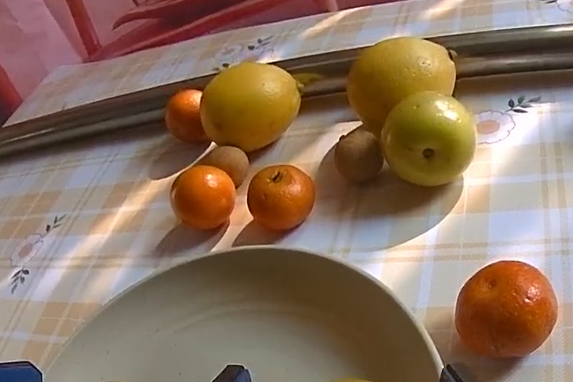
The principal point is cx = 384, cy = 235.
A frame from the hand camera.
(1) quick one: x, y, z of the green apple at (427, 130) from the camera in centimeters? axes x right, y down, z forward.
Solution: (3.8, -5.1, 27.4)
